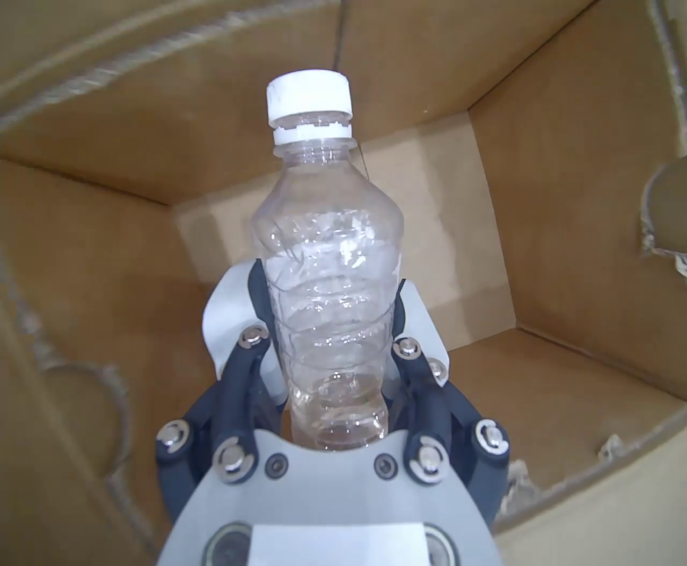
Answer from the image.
From where this photo was taken, how far away is the spot at column 354, row 247? I need it in inches. Answer in JSON.
Answer: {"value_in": 3.9}
Tell me if the spot at column 574, row 163 is beyond 5 inches from the camera. Answer in JSON.
Answer: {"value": true}
Report the depth value at the spot at column 326, row 96. I need it in inches. Answer in JSON.
Answer: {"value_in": 3.9}
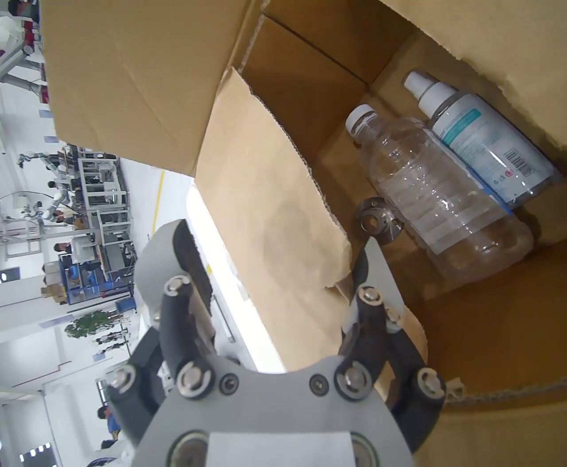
From where this photo was taken, how far away is the spot at column 316, row 99? I need it in inches. Answer in JSON.
Answer: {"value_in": 8.8}
Tell me if the spot at column 102, row 70 is beyond 10 inches from the camera. Answer in JSON.
Answer: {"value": false}
Report the depth value at the spot at column 119, row 315. I need it in inches. Answer in JSON.
Answer: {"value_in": 207.8}
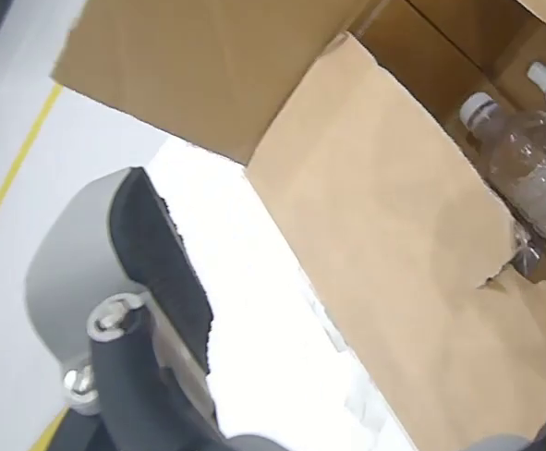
From where this photo was taken, how far away is the spot at column 456, row 211? I need it in inches. Answer in JSON.
Answer: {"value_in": 8.5}
Tell me if the spot at column 545, row 238 is beyond 30 inches from the camera. Answer in JSON.
Answer: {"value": false}
Report the depth value at the spot at column 472, row 45. I need it in inches. Answer in JSON.
Answer: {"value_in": 12.8}
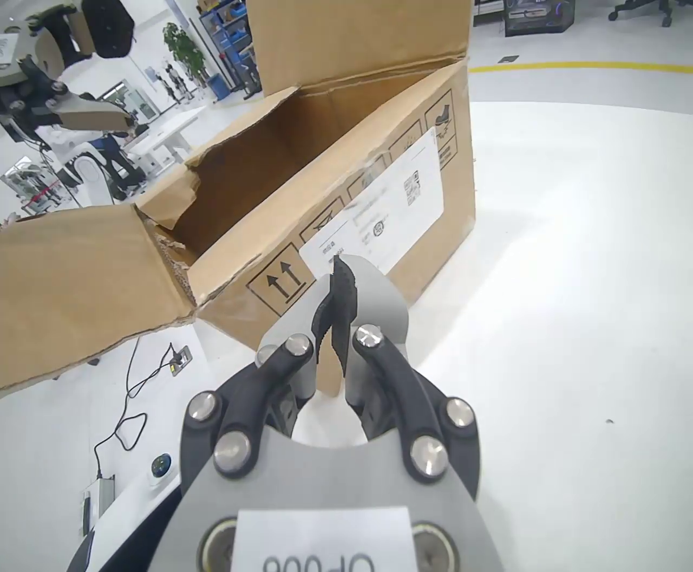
From where this photo was taken, how far away is the spot at column 438, row 22? I need it in inches. Answer in JSON.
Answer: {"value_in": 6.4}
Tell me if the spot at column 609, row 422 is beyond 2.8 inches from the camera. Answer in JSON.
Answer: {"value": true}
Report the depth value at the spot at column 481, row 70. I need it in inches. Answer in JSON.
Answer: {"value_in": 69.2}
